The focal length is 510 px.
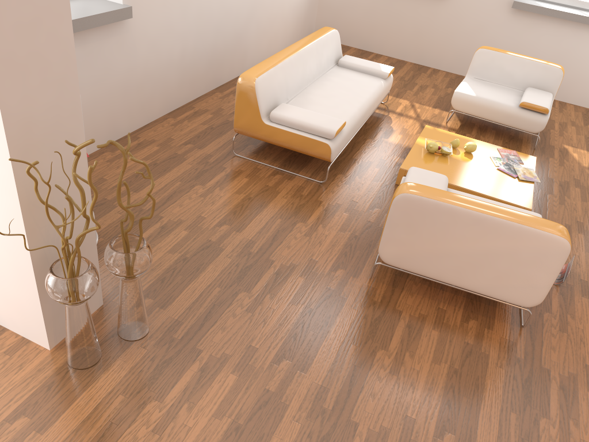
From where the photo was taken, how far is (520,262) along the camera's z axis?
2.63 metres

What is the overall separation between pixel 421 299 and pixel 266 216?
116cm

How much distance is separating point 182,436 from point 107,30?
2.77 metres

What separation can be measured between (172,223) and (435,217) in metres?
1.62

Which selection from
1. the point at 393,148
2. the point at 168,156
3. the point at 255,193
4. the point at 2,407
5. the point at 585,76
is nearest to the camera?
the point at 2,407

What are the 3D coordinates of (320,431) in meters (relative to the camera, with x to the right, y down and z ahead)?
(0.11, 0.90, 2.18)

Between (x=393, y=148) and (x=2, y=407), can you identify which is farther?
(x=393, y=148)

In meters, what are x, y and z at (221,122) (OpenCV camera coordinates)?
(-0.66, -0.88, 4.56)

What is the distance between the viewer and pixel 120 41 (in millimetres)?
3700

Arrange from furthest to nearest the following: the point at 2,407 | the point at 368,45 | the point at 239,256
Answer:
the point at 368,45 → the point at 239,256 → the point at 2,407

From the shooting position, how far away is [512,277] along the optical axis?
269 cm

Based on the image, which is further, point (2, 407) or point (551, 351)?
point (551, 351)

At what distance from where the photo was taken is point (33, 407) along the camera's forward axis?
210 cm

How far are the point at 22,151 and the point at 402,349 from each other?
76.9 inches

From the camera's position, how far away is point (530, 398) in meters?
2.48

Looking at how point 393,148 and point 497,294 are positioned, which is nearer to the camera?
point 497,294

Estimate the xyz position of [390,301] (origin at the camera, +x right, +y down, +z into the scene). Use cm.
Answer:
(55, 46, 292)

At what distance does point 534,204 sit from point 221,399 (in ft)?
9.99

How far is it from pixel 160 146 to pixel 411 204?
2.23 metres

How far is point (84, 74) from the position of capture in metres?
3.49

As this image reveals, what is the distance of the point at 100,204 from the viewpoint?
10.8 feet

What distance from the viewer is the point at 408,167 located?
3985 mm

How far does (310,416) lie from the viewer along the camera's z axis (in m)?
2.24
